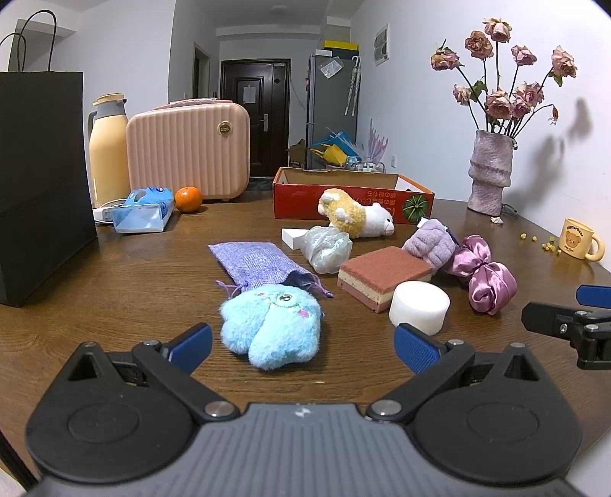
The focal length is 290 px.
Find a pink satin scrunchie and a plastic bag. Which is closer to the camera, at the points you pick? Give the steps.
Pink satin scrunchie: at (493, 285), depth ~ 27.4 cm
Plastic bag: at (327, 247), depth ~ 34.9 cm
Depths: 27.4 < 34.9
Closer to the camera: pink satin scrunchie
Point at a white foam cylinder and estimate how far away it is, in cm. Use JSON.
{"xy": [421, 304], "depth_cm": 25.1}
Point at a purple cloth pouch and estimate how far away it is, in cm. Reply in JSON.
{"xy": [253, 264], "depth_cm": 30.5}
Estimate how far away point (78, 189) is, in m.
0.378
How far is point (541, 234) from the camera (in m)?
0.581
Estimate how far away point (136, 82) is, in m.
2.103
